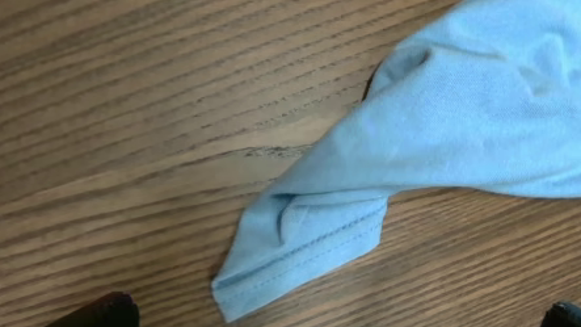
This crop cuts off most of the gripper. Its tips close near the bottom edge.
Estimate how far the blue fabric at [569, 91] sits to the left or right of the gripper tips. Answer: right: 122 mm
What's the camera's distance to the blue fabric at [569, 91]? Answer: 227 mm
